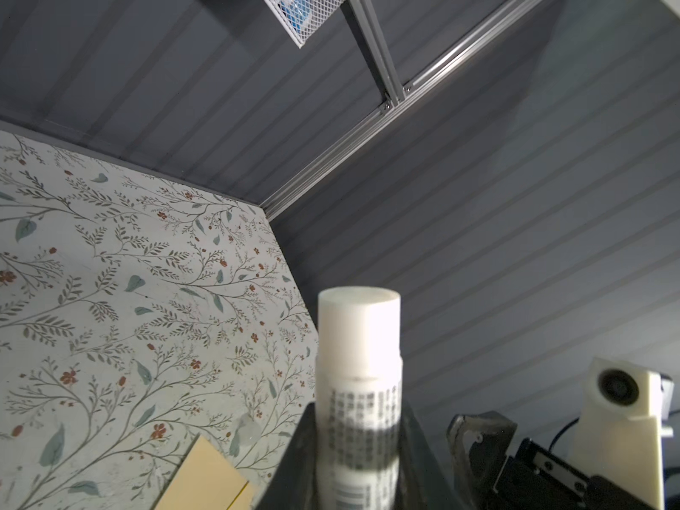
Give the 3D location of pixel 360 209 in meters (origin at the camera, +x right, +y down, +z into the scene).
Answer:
(0.056, -0.110, 0.742)

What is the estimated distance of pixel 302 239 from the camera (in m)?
0.81

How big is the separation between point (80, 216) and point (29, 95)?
156mm

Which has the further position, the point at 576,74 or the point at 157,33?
the point at 576,74

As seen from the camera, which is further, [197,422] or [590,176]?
[590,176]

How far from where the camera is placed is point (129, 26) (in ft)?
1.23

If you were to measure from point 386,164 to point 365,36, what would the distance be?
0.27 metres

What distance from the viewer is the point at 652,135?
494mm

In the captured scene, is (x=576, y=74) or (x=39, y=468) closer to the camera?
(x=39, y=468)

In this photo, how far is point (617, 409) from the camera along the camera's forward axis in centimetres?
18.0

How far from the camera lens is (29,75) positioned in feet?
1.24

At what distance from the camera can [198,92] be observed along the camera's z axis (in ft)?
1.59

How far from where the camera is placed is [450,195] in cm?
64.6

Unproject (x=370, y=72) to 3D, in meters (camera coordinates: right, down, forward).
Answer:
(0.068, -0.362, 0.604)

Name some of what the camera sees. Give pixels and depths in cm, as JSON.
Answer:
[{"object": "upright white tube", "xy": [358, 344], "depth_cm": 7.3}]

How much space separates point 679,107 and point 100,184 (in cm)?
98.0

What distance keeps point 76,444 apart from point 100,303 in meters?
0.14

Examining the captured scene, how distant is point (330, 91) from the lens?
23.63 inches
